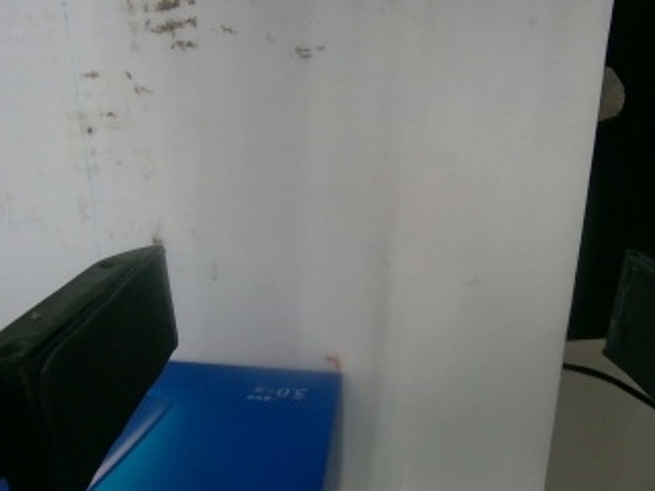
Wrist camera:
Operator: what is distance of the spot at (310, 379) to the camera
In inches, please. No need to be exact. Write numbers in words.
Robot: eleven inches
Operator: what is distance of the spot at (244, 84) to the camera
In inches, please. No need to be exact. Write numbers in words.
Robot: ten inches
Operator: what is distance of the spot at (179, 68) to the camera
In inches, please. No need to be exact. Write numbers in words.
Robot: ten inches
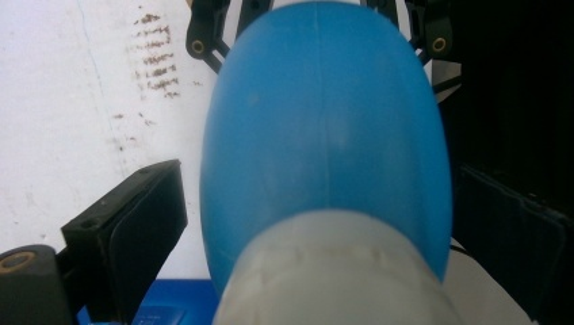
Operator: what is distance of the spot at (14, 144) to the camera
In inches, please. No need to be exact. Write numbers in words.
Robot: twelve inches
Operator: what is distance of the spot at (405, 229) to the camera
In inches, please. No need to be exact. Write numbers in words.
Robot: three inches
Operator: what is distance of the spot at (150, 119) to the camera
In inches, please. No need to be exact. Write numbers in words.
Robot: eleven inches
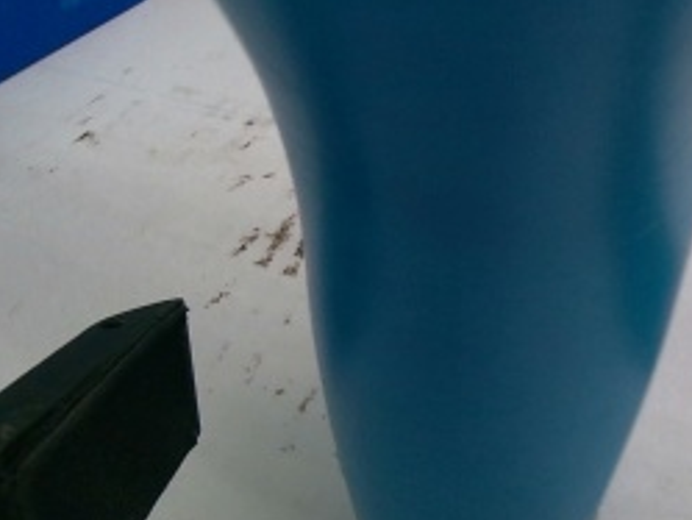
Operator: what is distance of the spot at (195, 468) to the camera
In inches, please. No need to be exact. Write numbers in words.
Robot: seven inches
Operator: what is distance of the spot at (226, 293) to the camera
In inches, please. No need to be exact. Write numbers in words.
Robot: eight inches
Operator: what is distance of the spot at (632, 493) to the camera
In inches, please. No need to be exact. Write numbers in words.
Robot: six inches
